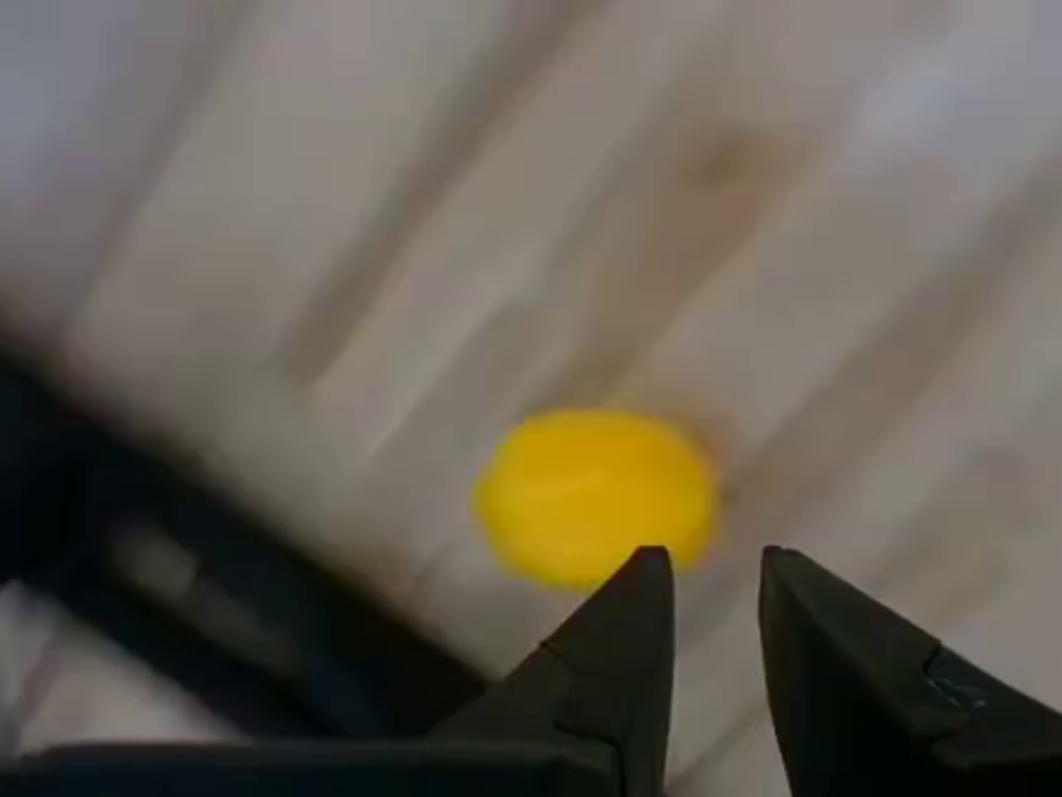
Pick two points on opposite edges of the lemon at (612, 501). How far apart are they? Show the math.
Actual span ≈ 6.5 cm
Opposite edges: (474, 501), (718, 501)
Span in pixels = 718 − 474 = 244 px
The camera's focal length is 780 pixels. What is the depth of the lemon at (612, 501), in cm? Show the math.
Distance = focal length × actual span / span in pixels = 780 × 6.5 / 244 = 20.8 cm
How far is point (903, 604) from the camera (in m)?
0.254
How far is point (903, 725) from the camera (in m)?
0.060
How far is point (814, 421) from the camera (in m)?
0.232
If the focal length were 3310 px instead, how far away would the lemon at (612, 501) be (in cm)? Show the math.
Distance = focal length × actual span / span in pixels = 3310 × 6.5 / 244 = 88.2 cm
